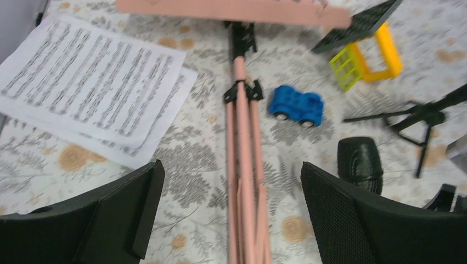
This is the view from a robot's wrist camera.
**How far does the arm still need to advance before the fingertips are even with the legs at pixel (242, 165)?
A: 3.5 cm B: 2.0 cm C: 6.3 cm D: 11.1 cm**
D

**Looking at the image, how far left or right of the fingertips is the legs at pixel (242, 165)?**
1.4 cm to the right

